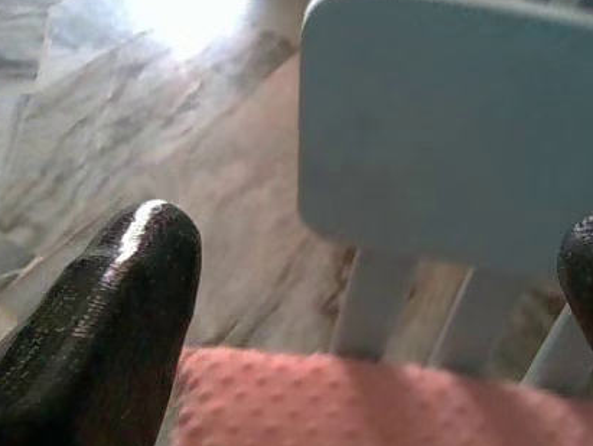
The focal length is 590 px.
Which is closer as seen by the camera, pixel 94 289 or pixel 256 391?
pixel 94 289

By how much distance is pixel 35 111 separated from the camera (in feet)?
3.622

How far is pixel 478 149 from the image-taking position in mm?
356

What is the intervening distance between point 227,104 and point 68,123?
0.296 meters

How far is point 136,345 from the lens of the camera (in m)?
0.077

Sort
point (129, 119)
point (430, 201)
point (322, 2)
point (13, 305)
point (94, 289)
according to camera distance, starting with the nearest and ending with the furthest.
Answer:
point (94, 289)
point (322, 2)
point (430, 201)
point (13, 305)
point (129, 119)

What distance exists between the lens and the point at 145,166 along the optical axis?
105.0 centimetres

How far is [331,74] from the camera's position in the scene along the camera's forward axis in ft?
1.099

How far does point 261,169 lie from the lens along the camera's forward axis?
1.077m

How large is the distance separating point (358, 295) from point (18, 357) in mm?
396

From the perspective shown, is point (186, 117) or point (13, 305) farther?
point (186, 117)

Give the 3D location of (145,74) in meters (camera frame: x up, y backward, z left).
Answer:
(0.307, -1.214, 0.310)

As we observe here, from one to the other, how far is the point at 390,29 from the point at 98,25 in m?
1.145

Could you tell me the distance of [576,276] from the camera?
0.312ft

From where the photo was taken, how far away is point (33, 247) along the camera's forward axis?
0.924m

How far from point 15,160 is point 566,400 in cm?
92.7

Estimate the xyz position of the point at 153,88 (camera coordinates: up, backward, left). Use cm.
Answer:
(27.1, -118.7, 28.5)

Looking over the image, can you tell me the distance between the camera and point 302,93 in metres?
0.346

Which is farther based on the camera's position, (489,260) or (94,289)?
(489,260)

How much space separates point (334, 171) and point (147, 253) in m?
0.297

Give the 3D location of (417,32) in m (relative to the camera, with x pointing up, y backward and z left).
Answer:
(0.106, -0.316, -0.068)

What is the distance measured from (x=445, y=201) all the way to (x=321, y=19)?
145 millimetres

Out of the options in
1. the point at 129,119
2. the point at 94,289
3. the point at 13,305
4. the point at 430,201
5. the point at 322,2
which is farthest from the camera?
the point at 129,119
